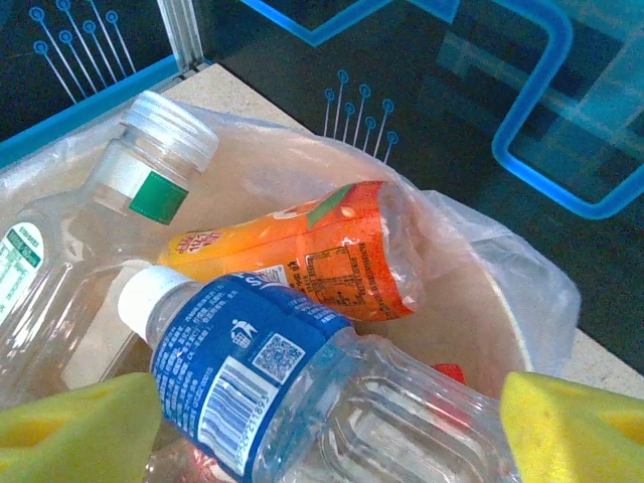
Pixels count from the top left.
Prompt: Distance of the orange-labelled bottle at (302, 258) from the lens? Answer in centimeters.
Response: 16.3 centimeters

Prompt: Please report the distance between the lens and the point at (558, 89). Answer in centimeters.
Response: 33.0 centimeters

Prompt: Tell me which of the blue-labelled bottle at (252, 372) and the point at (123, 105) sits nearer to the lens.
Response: the blue-labelled bottle at (252, 372)

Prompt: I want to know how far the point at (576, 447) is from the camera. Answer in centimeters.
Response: 6.7 centimeters

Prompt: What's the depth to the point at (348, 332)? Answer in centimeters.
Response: 12.8 centimeters

